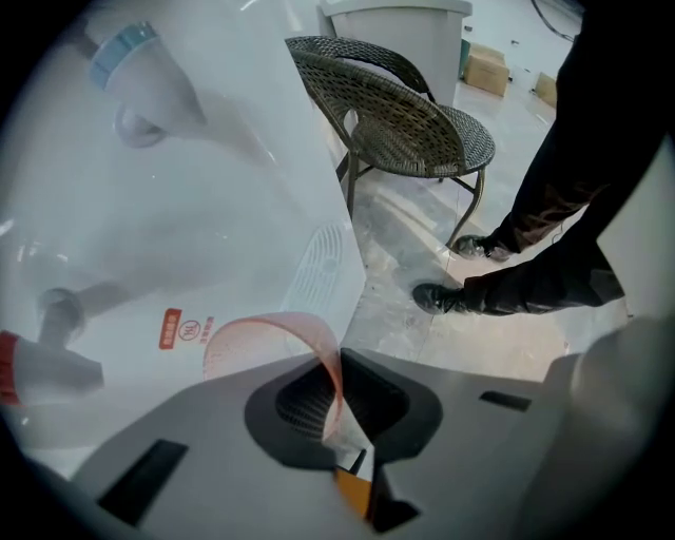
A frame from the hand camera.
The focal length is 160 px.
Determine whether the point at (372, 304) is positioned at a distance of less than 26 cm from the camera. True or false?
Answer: false
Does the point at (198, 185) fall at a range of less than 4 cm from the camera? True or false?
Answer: false
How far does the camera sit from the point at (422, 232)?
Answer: about 65 cm
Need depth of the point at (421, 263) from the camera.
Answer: about 62 cm
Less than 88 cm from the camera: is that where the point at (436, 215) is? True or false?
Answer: true
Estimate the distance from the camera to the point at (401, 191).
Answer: about 73 cm
